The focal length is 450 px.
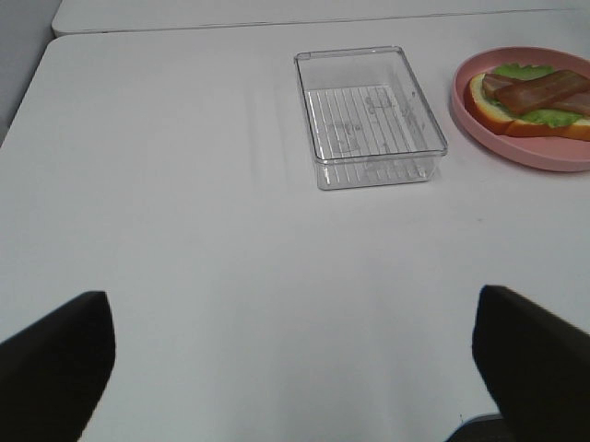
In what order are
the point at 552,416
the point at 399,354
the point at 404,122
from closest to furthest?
the point at 552,416
the point at 399,354
the point at 404,122

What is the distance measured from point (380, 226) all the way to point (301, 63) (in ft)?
0.788

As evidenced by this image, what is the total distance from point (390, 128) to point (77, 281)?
1.217ft

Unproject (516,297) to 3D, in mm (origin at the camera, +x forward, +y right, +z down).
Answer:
(110, 53, 23)

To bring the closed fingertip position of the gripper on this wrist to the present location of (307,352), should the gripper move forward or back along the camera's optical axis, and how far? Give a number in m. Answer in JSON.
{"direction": "forward", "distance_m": 0.245}

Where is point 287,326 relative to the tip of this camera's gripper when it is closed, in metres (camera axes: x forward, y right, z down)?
(0.259, -0.005, 0.073)

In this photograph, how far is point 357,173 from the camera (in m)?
0.467

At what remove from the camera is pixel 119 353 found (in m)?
0.365

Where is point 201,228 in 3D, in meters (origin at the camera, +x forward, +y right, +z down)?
(0.445, -0.090, 0.027)

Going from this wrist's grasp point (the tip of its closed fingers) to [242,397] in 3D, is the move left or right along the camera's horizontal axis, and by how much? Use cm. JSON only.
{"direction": "left", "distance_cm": 3.8}

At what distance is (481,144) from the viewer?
0.524 m

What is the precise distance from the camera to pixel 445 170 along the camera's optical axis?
1.632 feet

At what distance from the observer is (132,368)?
357mm

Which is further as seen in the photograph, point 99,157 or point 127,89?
point 127,89

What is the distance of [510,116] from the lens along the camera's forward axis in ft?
1.695

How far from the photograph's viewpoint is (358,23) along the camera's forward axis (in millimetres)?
695

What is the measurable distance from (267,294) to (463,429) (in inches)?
7.11

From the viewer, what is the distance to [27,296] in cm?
39.7

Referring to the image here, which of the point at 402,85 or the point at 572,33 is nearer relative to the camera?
the point at 402,85

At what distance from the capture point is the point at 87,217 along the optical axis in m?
0.453

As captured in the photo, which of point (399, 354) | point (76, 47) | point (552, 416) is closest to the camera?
point (552, 416)

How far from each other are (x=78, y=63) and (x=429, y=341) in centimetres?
56.1

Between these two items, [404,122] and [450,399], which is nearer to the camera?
[450,399]

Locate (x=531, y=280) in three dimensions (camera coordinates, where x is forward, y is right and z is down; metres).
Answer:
(0.409, 0.212, 0.071)

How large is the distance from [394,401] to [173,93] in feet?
1.440

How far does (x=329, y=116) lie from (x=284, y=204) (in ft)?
0.493

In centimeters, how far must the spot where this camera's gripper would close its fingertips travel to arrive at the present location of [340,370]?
25.9
